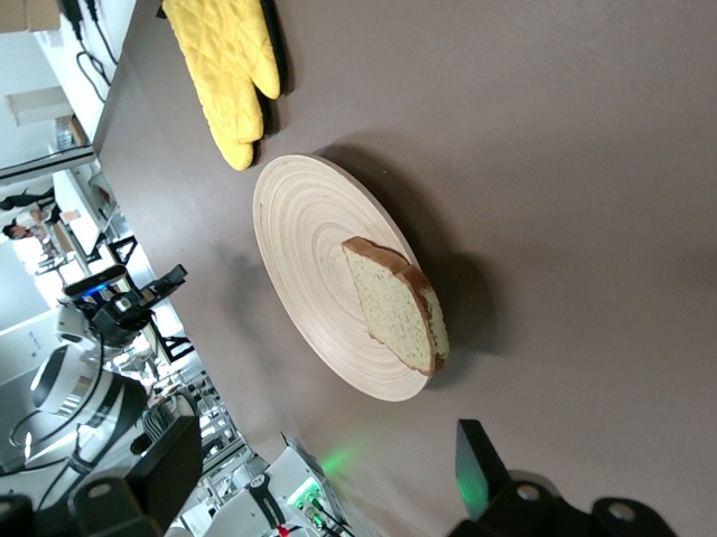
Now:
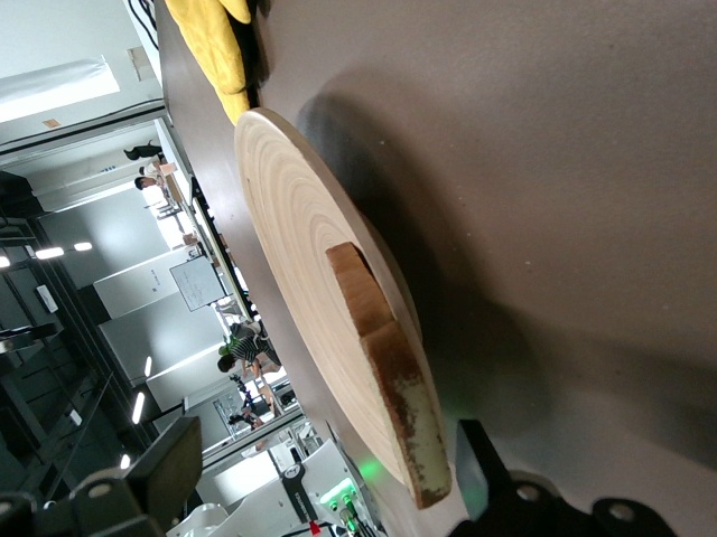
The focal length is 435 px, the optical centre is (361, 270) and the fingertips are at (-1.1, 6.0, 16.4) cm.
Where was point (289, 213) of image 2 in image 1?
[294, 226]
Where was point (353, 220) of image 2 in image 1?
[382, 213]
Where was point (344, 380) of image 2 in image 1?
[336, 350]
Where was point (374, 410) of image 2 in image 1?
[368, 363]
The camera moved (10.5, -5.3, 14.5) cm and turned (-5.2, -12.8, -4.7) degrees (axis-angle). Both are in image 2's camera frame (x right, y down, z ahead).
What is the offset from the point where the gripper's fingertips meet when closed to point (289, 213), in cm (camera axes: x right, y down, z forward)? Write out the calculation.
Match in image 1: (294, 226)
Lens distortion: small
With the camera's turn undone = (294, 226) rotated by (5.2, 12.8, 4.7) degrees = (397, 185)
Shift in x = 397 − 289 = 108 px
Pixels from centre = 397 − 361 = 36 px
Depth = (focal length × move right − pixels from centre × move ahead) ÷ shift = (435 × 10.5 − 36 × 14.5) ÷ 108 = (4567.5 − 522) ÷ 108 = 4045.5 ÷ 108 = 37.5 cm
Right of the camera = (x − centre x) × depth ÷ focal length = (289 − 361) × 37.5 ÷ 435 = -6.2 cm
Down from the camera = (y − centre y) × depth ÷ focal length = (213 − 270) × 37.5 ÷ 435 = -4.9 cm
Offset = (right, down, depth) − fingertips = (-6.2, -4.9, 37.5) − (-1.1, 6.0, 16.4) = (-5.1, -10.9, 21.1) cm
Between the fingers? no
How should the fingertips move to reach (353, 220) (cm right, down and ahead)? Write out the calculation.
Match in image 1: (382, 213)
Lens distortion: small
With the camera's turn undone = (382, 213) rotated by (5.2, 12.8, 4.7) degrees = (490, 175)
Shift in x = 490 − 353 = 137 px
Pixels from centre = 490 − 361 = 129 px
Depth = (focal length × move right − pixels from centre × move ahead) ÷ shift = (435 × 10.5 − 129 × 14.5) ÷ 137 = (4567.5 − 1870.5) ÷ 137 = 2697 ÷ 137 = 19.7 cm
Right of the camera = (x − centre x) × depth ÷ focal length = (353 − 361) × 19.7 ÷ 435 = -0.4 cm
Down from the camera = (y − centre y) × depth ÷ focal length = (220 − 270) × 19.7 ÷ 435 = -2.3 cm
Offset = (right, down, depth) − fingertips = (-0.4, -2.3, 19.7) − (-1.1, 6.0, 16.4) = (0.7, -8.3, 3.3) cm
Between the fingers? no
